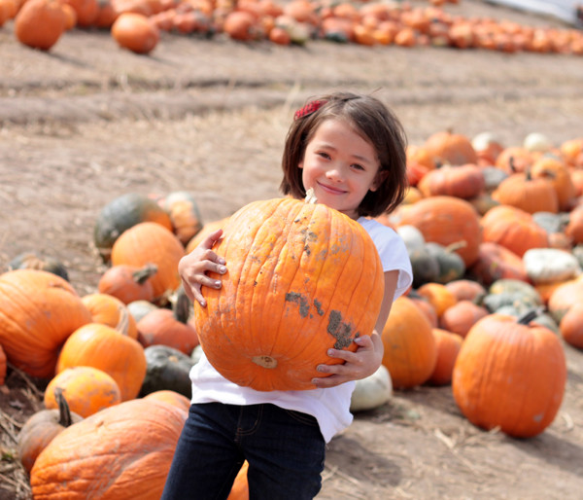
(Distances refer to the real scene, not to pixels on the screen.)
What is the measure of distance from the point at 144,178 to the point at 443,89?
9.96 meters

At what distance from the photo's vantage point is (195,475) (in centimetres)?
254

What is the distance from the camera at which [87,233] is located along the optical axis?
6.39 metres

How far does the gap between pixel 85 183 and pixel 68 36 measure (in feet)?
19.7

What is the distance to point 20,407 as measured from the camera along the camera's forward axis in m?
3.97

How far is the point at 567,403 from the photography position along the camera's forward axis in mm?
5812

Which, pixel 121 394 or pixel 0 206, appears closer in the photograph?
pixel 121 394

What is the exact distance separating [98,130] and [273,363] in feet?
24.1

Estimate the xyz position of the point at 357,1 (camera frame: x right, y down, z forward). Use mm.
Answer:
(1990, -7534, 22250)

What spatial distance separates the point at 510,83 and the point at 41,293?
16393mm

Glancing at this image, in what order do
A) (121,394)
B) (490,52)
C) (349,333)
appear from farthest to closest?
1. (490,52)
2. (121,394)
3. (349,333)

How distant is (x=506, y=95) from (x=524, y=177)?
8677 millimetres

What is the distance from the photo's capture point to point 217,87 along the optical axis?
12008 mm

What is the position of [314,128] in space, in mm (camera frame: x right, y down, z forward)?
(87, -459, 2783)

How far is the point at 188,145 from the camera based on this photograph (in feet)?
30.8

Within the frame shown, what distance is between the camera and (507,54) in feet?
71.4

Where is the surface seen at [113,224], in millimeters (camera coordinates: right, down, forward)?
(-1476, -213, 6070)

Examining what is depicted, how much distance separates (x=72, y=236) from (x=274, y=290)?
4.41 metres

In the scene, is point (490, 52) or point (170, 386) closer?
point (170, 386)

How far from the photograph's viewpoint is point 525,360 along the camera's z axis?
4984 millimetres

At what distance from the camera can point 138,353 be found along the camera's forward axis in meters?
4.12

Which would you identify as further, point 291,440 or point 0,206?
point 0,206

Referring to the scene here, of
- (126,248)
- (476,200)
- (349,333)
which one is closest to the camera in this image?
(349,333)
